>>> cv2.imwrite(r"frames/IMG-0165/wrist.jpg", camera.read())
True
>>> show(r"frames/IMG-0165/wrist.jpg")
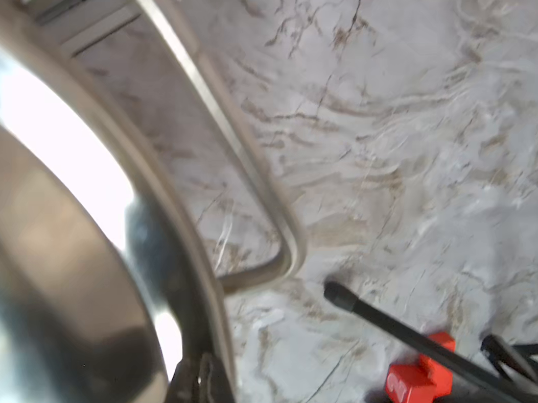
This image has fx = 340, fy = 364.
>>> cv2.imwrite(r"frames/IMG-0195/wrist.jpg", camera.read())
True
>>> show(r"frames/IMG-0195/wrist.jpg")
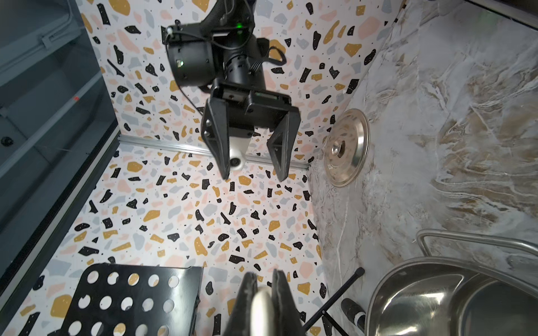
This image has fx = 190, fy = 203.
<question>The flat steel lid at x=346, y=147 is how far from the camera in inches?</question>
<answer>25.6</answer>
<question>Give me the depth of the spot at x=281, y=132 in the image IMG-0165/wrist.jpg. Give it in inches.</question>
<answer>10.8</answer>
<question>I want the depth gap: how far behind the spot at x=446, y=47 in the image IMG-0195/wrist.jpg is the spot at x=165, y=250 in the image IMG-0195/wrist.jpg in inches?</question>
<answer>11.6</answer>
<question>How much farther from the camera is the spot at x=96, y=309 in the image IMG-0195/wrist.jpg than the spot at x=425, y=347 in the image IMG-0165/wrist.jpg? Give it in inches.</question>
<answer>3.7</answer>
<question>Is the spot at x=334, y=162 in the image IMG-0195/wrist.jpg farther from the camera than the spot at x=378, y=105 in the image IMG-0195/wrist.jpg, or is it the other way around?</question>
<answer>spot at x=334, y=162 in the image IMG-0195/wrist.jpg</answer>
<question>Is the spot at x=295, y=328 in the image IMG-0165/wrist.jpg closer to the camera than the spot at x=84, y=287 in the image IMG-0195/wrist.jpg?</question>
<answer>Yes.</answer>
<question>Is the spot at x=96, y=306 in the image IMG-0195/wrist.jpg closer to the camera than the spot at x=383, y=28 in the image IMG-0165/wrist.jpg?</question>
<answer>No.</answer>
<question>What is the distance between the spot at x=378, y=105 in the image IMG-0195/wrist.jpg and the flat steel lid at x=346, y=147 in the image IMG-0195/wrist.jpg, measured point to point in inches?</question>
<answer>6.1</answer>
